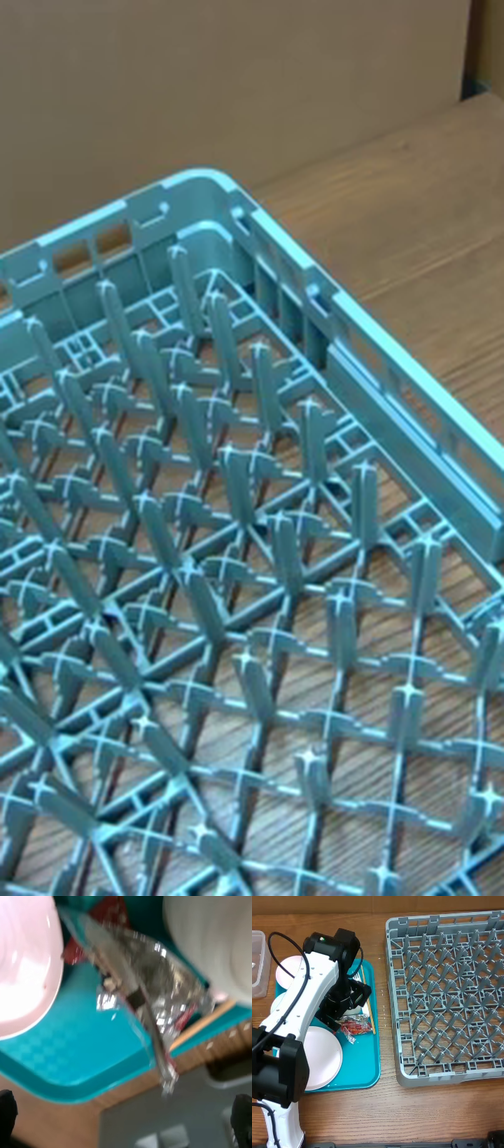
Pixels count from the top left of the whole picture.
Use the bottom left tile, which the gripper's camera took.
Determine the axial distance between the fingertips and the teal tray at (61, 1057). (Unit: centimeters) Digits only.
12.7
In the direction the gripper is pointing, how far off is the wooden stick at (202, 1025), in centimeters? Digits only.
9.5
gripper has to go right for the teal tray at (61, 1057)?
no
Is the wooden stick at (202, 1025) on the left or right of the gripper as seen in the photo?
right
